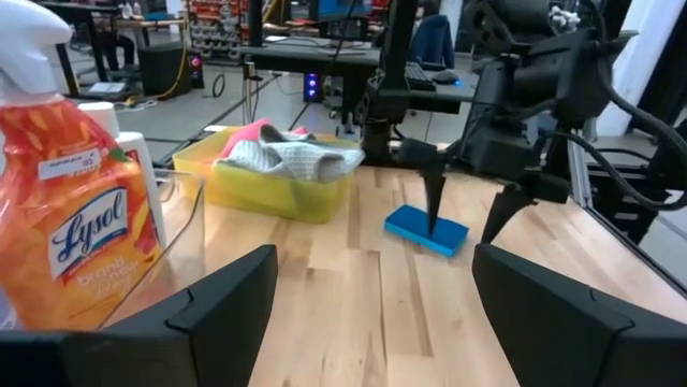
The distance from the fingertips to the yellow tray at (281, 185) is 38.5cm.
